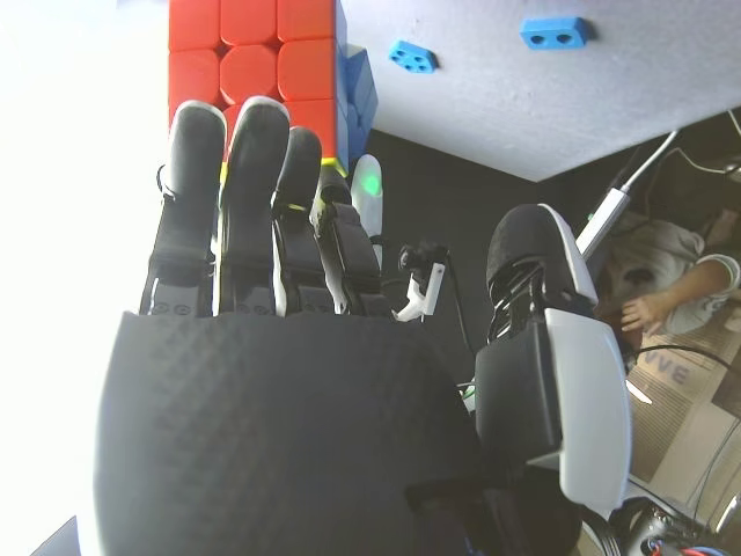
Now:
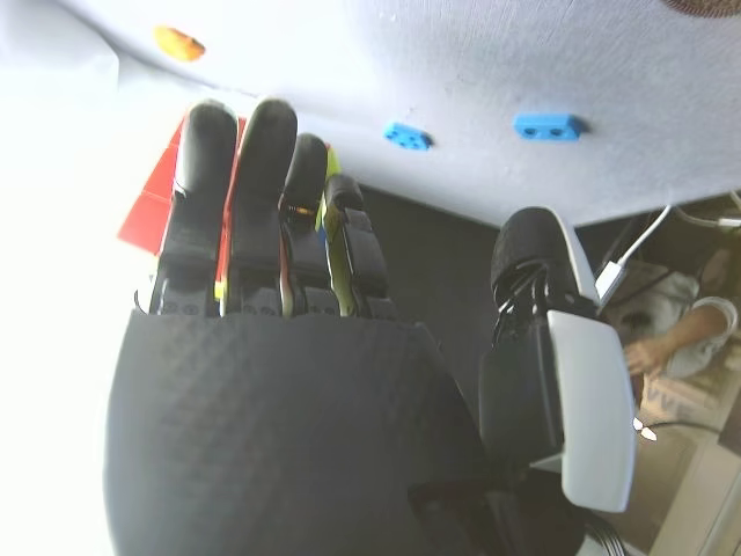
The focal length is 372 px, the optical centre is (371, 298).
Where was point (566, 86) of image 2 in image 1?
out of view
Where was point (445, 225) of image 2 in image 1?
[450, 168]
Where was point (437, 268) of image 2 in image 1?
[441, 211]
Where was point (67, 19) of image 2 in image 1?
out of view
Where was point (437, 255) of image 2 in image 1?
[441, 199]
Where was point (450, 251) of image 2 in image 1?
[455, 195]
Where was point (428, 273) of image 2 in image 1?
[432, 217]
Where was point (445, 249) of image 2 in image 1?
[449, 193]
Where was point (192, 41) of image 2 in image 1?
out of view
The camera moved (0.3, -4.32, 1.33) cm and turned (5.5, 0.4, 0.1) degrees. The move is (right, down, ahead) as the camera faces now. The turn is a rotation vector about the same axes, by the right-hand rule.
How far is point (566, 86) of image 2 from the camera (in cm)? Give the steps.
In image 1: out of view, so can't triangulate
Depth by eye ~ 21.3 cm
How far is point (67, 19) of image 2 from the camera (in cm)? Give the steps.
In image 1: out of view, so can't triangulate
Depth by eye ~ 26.0 cm
